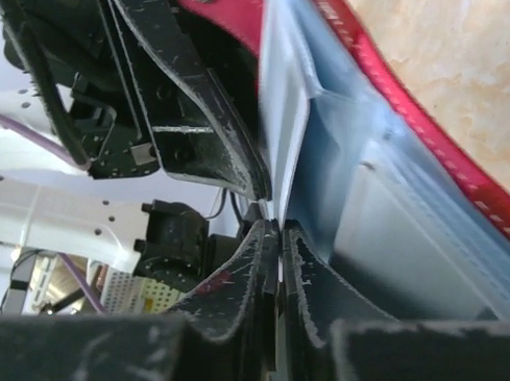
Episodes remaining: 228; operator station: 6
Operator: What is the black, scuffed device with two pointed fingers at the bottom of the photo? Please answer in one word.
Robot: Gripper
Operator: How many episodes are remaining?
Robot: There are 228 episodes remaining.
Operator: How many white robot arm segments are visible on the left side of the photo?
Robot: There are two white robot arm segments visible.
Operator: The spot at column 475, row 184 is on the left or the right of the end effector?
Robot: Right.
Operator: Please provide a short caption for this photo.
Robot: Black gripper at a red-trimmed clear pouch
